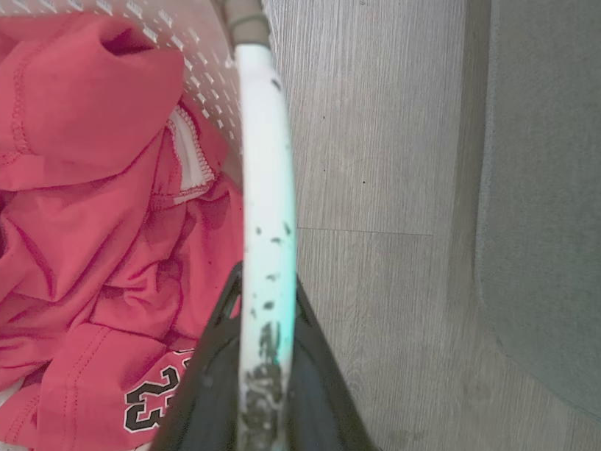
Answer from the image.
distance camera to the spot at column 35, row 444: 15.7 cm.
closer to viewer the spot at column 54, row 186 vs the spot at column 412, row 99: The spot at column 54, row 186.
lens-to-spot at column 84, row 59 distance: 12.3 cm.
depth at the spot at column 362, row 382: 44.9 cm.
depth to the spot at column 399, row 64: 40.6 cm.
the spot at column 446, row 217 camera range: 42.0 cm.
3D dist the spot at column 412, row 99 to the spot at column 362, row 382: 33.2 cm.
